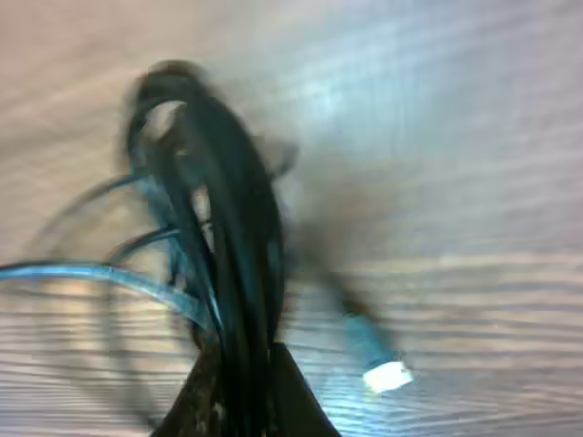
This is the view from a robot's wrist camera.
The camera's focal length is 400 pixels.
(1) Can the camera see the small plug right now?
Solution: yes
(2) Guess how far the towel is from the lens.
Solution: I can't see the towel here.
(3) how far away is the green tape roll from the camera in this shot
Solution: I'd need a view that shows the green tape roll, and this one doesn't.
